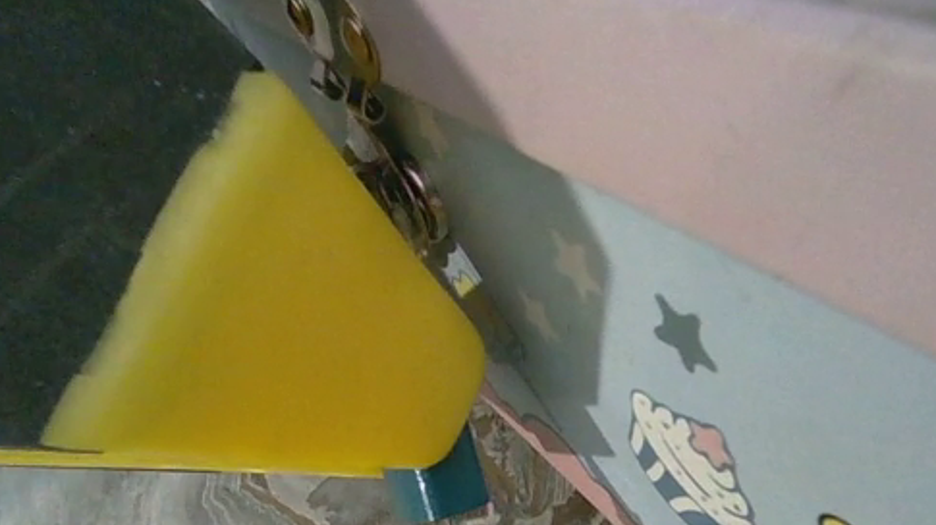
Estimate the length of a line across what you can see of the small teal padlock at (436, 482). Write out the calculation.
Real size ≈ 1.1 cm
Edge pixels: (395, 502), (479, 463)
Size in pixels = √((479 − 395)² + (502 − 463)²) = 93 px
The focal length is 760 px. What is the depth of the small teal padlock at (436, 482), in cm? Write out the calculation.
Distance from the camera = focal length × real size ÷ size in pixels = 760 × 1.1 ÷ 93 = 9.0 cm
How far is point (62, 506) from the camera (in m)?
0.219
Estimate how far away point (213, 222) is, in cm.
6.0
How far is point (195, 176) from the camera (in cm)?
6.0
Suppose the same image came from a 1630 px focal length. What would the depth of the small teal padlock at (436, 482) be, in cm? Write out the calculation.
Distance from the camera = focal length × real size ÷ size in pixels = 1630 × 1.1 ÷ 93 = 19.3 cm
